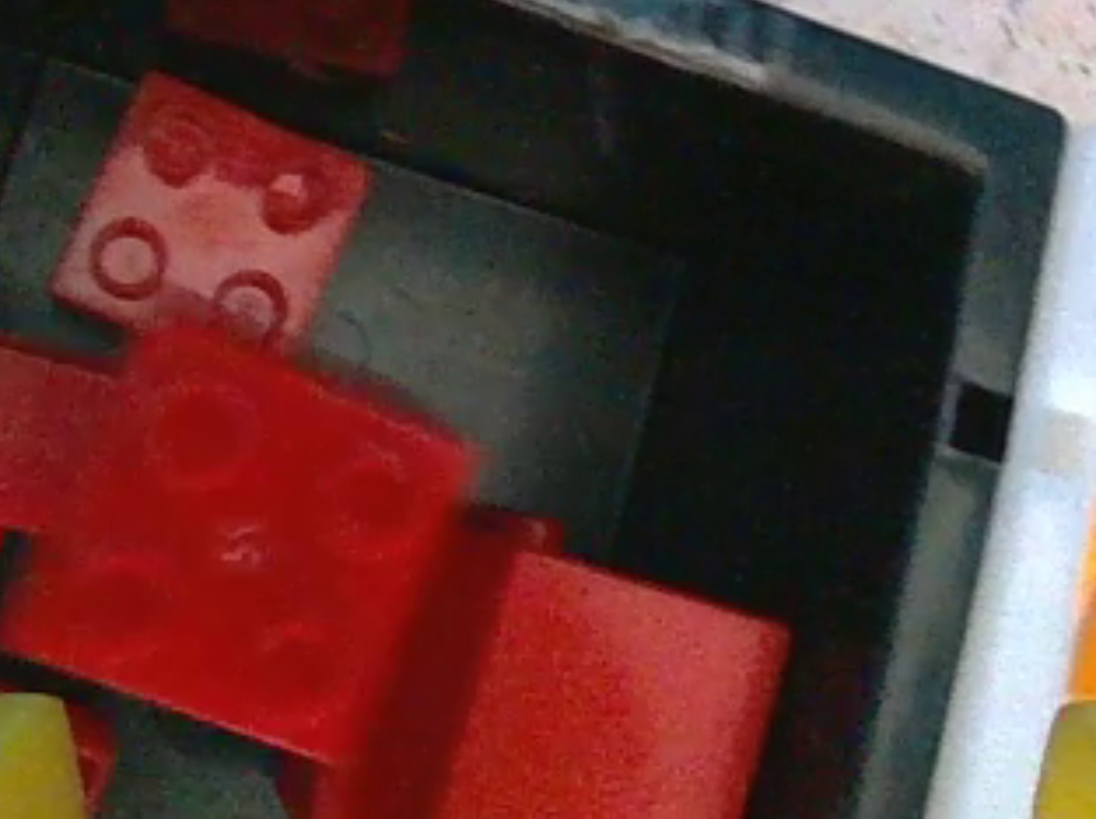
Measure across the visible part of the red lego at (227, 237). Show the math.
Actual span ≈ 3.1 cm
Opposite edges: (99, 182), (323, 279)
Span in the image = √((323 − 99)² + (279 − 182)²) = 244 px
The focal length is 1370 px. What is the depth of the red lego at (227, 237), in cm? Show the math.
Depth = focal length × actual span / span in the image = 1370 × 3.1 / 244 = 17.4 cm
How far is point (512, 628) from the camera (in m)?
0.135
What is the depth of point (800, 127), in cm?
14.1
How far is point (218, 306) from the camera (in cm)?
17.3
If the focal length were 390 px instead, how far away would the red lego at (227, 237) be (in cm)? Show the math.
Depth = focal length × actual span / span in the image = 390 × 3.1 / 244 = 5.0 cm
